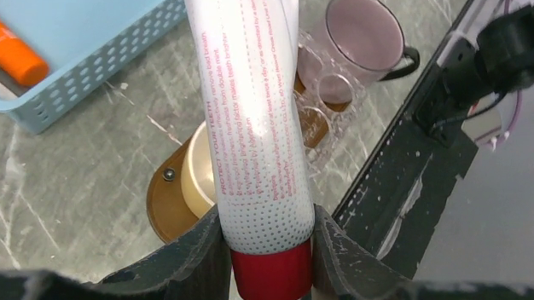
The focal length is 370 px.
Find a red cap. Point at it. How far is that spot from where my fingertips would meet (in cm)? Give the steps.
Where the fingertips would meet: at (274, 211), depth ≈ 14.9 cm
Red cap: at (274, 277), depth ≈ 11.4 cm
Forward = object depth − fingertip depth = 11.4 − 14.9 = -3.5 cm
Right of the fingertips ≈ 0.1 cm
Down from the fingertips ≈ 1.6 cm
Straight-line distance = √(forward² + right² + down²) = √((-3.5)² + 0.1² + 1.6²) = 3.8 cm
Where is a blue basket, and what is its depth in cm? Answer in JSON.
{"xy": [88, 10], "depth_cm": 37.0}
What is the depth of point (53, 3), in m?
0.358
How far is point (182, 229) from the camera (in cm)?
32.6
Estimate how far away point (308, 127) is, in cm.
31.3
